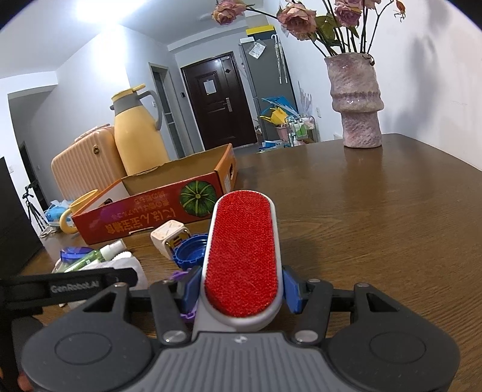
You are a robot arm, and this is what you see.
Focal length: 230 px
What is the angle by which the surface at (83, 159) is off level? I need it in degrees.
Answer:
89
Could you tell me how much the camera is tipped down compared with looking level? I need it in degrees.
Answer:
23
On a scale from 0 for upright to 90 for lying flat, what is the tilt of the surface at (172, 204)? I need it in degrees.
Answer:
3
